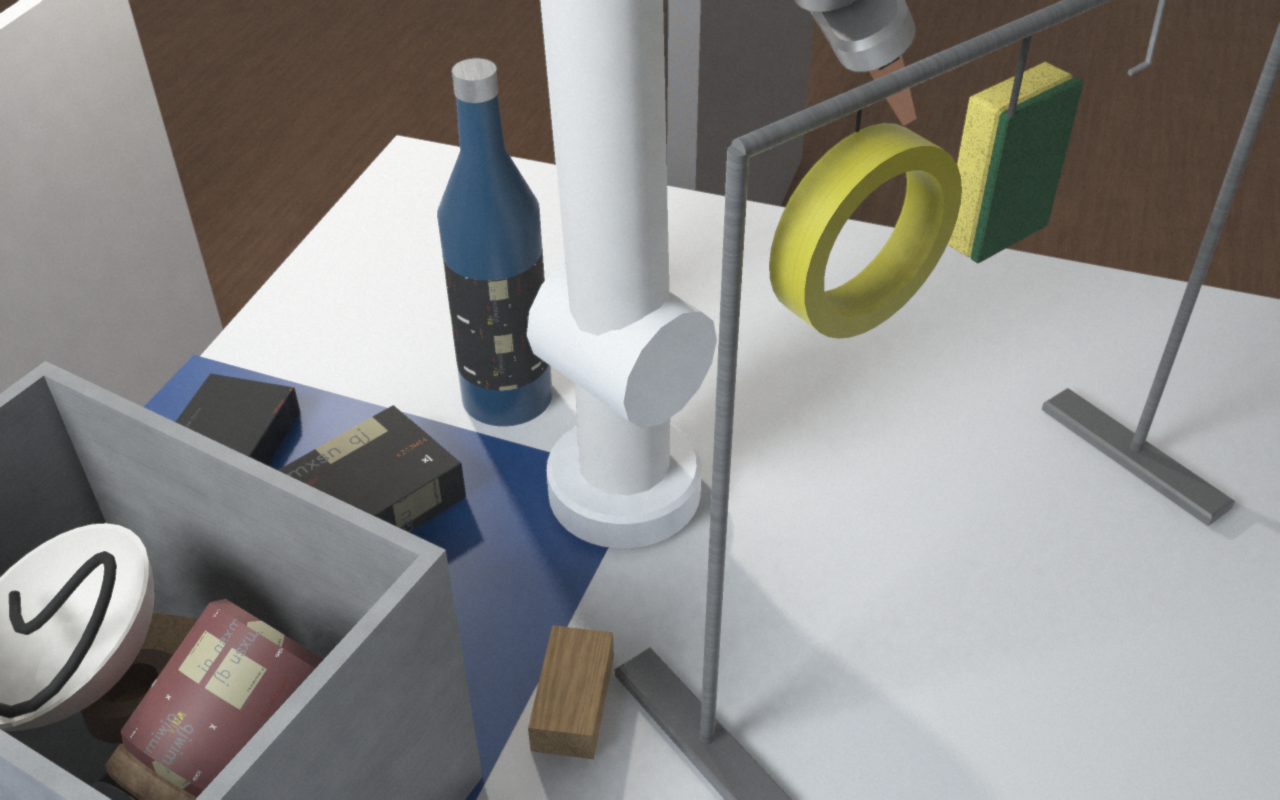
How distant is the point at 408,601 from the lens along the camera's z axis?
0.667 meters

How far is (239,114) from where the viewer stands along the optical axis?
10.503 ft

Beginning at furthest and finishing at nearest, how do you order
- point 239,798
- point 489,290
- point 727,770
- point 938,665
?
point 489,290
point 938,665
point 727,770
point 239,798

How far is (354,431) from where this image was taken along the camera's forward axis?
1.008 metres

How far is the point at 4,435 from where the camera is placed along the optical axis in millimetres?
774

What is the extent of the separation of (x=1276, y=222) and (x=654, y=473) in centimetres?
237.5

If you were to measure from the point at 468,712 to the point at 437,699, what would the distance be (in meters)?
0.048

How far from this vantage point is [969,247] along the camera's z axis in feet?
2.340

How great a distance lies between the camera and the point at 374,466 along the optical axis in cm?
98.0

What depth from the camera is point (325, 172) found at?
118.56 inches

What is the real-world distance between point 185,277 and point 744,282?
0.778 metres

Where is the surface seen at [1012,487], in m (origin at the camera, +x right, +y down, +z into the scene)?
(0.289, 0.068, 1.015)

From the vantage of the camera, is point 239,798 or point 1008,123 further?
point 1008,123

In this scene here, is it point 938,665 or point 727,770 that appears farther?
point 938,665

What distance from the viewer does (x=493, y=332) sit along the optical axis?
0.999 metres

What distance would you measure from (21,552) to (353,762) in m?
0.293

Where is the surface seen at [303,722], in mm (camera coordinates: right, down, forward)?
(-159, 152, 617)
